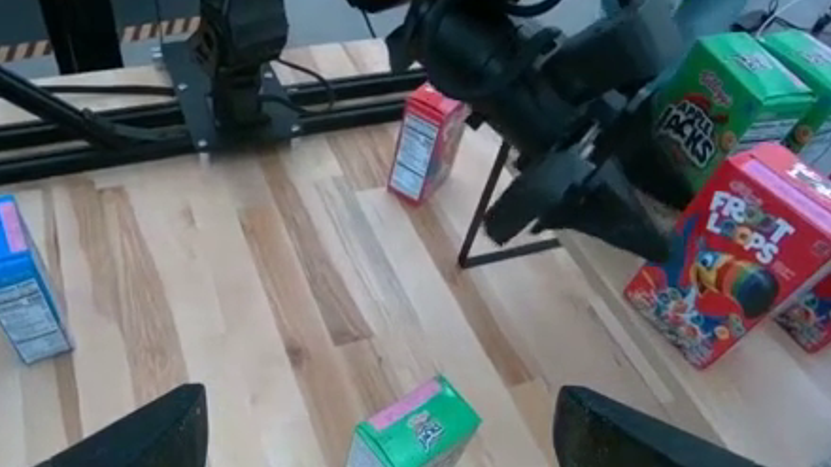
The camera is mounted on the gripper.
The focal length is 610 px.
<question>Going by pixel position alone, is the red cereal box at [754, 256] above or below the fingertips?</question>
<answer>Above.</answer>
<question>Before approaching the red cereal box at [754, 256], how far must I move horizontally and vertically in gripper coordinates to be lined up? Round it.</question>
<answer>Right by 22 cm; down by 3 cm.</answer>
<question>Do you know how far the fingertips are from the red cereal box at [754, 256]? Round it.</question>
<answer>Approx. 32 cm.</answer>
